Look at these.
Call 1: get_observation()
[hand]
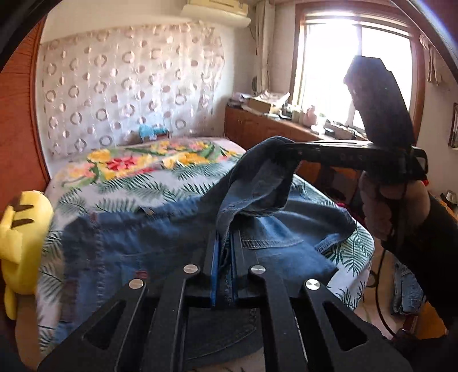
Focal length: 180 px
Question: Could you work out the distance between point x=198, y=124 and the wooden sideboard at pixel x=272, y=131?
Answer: 0.95 m

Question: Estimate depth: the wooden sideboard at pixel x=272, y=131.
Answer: 1.67 m

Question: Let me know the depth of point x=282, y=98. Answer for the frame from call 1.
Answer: 1.75 m

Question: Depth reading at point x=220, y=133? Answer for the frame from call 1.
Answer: 2.34 m

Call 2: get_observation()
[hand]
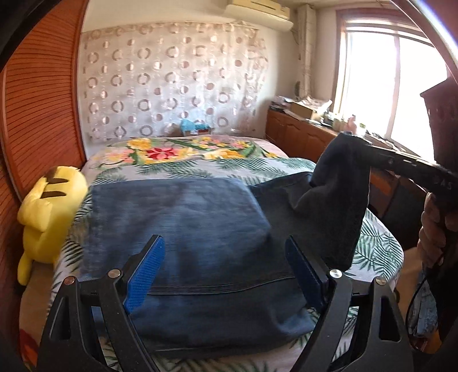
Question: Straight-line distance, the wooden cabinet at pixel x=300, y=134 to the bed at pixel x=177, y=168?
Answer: 1.67 m

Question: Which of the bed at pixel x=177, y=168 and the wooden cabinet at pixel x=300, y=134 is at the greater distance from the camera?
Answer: The wooden cabinet

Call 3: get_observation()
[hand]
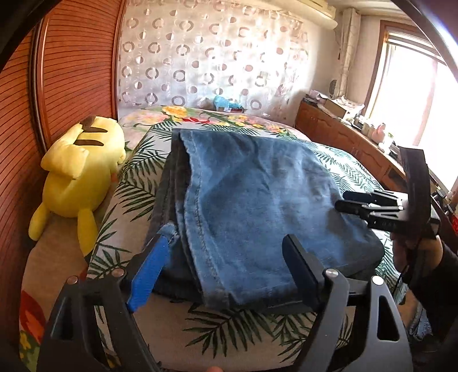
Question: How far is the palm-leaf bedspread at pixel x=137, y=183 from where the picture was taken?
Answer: 0.23 m

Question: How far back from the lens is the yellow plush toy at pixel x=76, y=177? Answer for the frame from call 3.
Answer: 0.30 m

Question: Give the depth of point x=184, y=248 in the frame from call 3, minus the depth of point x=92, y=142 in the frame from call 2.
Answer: -1.52 m

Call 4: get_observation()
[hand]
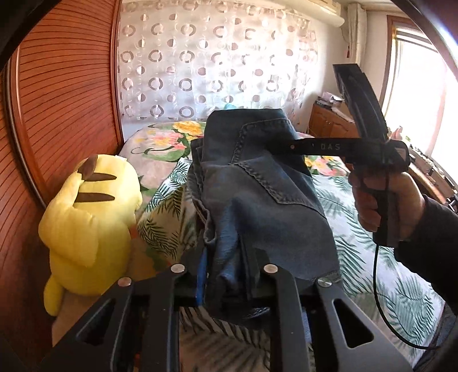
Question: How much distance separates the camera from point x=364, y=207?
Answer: 0.16 m

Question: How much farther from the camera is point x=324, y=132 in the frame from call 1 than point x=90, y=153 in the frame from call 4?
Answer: 0.76 m

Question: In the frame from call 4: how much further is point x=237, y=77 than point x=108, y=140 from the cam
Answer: 0.83 m

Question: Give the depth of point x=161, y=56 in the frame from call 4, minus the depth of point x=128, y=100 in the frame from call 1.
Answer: -0.26 m

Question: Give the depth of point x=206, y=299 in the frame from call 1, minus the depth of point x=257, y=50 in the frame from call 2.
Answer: -1.58 m

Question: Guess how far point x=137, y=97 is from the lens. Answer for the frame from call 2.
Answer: 1.59 m

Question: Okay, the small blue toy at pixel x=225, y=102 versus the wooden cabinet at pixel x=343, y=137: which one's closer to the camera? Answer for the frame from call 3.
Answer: The wooden cabinet

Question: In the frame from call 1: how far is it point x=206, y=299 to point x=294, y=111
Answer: 2.01 m

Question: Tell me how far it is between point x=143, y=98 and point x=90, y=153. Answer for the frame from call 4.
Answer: 1.29 m

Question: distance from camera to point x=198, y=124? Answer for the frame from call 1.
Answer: 2.11 m

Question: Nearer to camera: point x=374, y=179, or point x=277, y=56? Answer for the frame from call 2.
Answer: Point x=374, y=179

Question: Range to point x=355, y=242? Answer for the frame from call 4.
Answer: 0.22 m

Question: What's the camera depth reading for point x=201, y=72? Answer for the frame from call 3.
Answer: 1.64 m

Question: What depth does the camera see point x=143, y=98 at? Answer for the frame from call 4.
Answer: 1.55 m

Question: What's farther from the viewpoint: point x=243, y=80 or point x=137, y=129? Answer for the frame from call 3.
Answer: Point x=243, y=80

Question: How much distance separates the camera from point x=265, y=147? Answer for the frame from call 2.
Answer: 1.40 m

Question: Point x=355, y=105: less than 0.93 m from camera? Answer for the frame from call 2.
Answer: No

